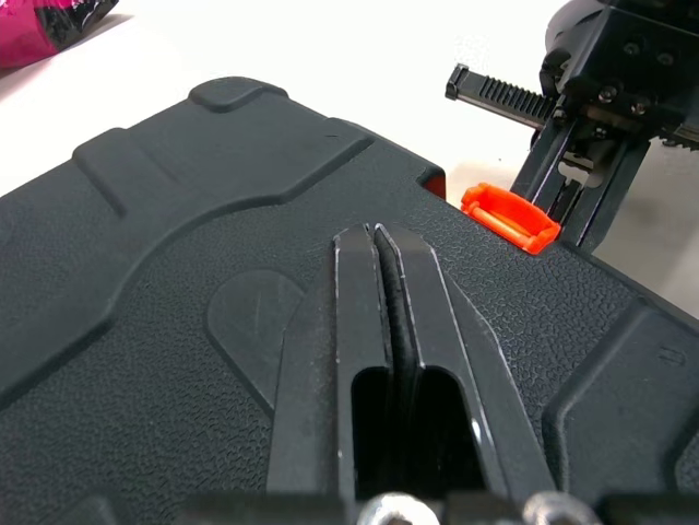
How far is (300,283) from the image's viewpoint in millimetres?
121

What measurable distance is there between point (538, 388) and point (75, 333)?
0.124 m

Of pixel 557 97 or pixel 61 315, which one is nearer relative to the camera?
pixel 61 315

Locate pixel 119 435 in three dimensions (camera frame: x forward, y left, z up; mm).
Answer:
(101, 55, -41)

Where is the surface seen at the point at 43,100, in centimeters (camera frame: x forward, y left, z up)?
(34.7, 24.9, 13.1)

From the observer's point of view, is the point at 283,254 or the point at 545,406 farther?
the point at 283,254

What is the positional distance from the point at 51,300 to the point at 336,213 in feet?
0.307

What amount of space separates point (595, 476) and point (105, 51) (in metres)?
0.463

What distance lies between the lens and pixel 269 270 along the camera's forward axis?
12.6 cm

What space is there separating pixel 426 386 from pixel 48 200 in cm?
18.3

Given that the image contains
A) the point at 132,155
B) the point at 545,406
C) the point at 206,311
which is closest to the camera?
the point at 545,406

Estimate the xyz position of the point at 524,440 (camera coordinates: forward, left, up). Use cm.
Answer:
(5.4, -2.2, -2.3)

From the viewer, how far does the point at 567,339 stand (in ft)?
0.351

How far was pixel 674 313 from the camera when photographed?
11.5cm

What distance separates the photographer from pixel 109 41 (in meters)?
0.395

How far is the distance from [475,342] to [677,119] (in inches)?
5.15

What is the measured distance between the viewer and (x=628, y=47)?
13.7cm

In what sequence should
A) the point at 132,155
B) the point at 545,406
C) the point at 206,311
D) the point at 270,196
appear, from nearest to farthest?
the point at 545,406, the point at 206,311, the point at 270,196, the point at 132,155

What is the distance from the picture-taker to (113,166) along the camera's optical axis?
179mm

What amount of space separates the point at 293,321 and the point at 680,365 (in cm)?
10.1

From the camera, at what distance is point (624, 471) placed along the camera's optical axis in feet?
0.302

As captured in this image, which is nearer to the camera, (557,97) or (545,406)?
(545,406)

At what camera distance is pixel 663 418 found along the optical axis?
10.0cm
